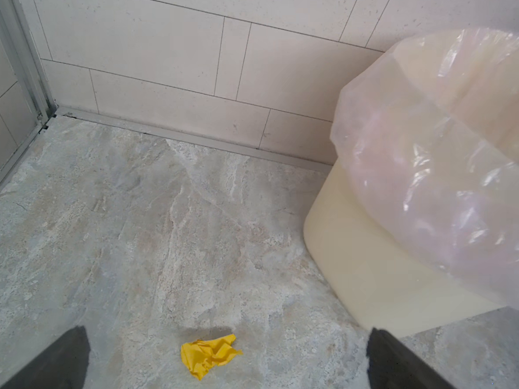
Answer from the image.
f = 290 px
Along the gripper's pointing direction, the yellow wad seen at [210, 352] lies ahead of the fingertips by 14 centimetres.
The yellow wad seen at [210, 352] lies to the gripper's left.
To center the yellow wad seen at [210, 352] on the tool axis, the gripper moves 1 centimetre to the left and 21 centimetres down.
